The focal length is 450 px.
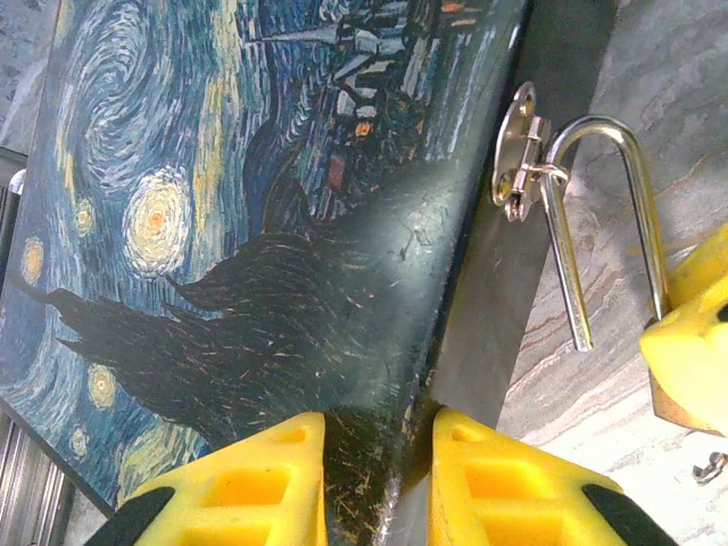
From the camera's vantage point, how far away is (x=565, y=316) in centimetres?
14.7

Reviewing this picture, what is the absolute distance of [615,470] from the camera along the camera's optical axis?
0.449 feet

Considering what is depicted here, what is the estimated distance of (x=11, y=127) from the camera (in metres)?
0.384

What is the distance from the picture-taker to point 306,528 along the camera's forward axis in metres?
0.056

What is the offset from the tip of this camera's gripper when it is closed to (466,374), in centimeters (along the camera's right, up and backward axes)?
(2.0, 1.3, -0.6)

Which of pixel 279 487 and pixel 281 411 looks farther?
pixel 281 411

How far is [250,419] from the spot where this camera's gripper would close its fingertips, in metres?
0.030

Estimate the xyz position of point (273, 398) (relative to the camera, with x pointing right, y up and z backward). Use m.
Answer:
(-0.021, -0.028, -0.099)

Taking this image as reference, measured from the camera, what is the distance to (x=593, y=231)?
0.144m

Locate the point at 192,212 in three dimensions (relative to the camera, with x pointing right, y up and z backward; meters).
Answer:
(-0.047, 0.016, -0.118)

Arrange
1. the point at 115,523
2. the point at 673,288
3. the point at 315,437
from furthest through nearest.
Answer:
the point at 673,288 > the point at 315,437 > the point at 115,523

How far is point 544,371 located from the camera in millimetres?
149

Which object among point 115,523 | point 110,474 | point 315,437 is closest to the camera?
point 115,523

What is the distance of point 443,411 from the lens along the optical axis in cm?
8.8

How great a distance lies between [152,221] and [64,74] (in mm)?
83

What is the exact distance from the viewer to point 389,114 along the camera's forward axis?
0.282 ft

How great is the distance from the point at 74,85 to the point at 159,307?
96mm

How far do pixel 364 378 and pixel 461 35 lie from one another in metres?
0.065

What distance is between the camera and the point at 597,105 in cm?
14.6

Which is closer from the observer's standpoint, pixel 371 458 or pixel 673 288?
pixel 371 458

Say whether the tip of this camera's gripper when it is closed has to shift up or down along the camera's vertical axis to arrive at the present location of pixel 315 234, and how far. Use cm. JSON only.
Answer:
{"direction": "up", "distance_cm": 4.3}

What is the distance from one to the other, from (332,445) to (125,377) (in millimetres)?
77

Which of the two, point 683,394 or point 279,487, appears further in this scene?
point 683,394

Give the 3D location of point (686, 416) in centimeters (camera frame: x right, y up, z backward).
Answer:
(7.6, -3.4, -10.5)

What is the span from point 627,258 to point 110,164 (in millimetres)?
166

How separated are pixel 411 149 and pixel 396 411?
4.8cm

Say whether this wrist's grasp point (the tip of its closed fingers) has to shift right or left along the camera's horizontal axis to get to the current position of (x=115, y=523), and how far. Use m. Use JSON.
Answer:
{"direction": "left", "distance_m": 0.033}
